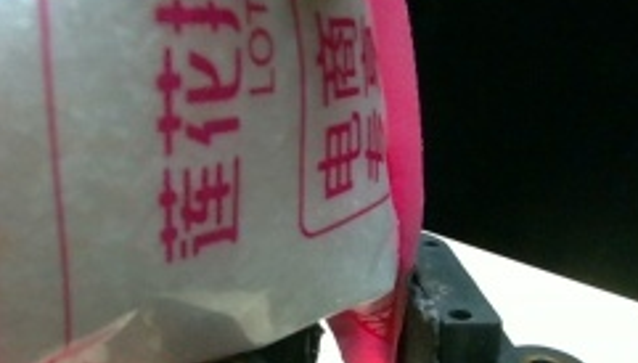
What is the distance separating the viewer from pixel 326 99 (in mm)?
66

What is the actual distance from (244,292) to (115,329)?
0.051ft

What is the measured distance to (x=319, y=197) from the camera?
6.9 centimetres

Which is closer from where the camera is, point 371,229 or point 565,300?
point 371,229

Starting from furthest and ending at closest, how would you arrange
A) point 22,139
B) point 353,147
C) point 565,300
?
point 565,300
point 353,147
point 22,139

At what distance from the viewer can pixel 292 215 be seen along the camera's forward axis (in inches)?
2.68

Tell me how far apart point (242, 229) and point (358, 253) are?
2.0cm

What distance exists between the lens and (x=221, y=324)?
68mm

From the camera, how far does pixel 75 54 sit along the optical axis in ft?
0.156

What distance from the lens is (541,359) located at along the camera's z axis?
7.2 centimetres

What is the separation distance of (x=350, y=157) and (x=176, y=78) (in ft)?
0.082

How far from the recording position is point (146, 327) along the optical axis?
0.063 metres

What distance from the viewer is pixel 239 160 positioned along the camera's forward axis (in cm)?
6.0

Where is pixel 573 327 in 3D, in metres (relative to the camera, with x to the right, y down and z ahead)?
(0.117, 0.068, 0.263)

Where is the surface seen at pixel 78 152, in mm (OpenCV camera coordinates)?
(-21, -2, 50)

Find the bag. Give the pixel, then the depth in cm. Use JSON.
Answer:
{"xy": [9, 170], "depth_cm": 4.7}

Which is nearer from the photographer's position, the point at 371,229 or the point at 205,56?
the point at 205,56
